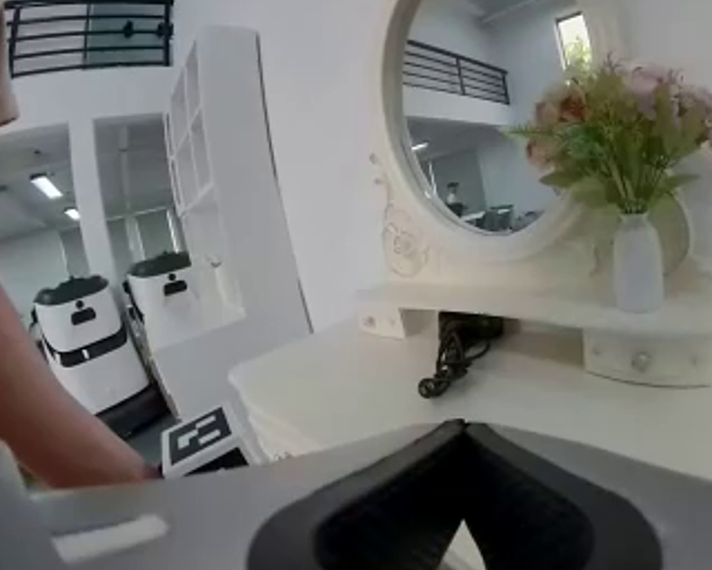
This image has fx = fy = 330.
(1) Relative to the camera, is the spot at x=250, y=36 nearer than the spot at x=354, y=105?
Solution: no
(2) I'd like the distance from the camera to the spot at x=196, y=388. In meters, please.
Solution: about 1.222 m
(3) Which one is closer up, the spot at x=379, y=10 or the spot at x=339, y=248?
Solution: the spot at x=379, y=10
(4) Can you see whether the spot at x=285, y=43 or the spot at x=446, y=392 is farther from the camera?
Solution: the spot at x=285, y=43
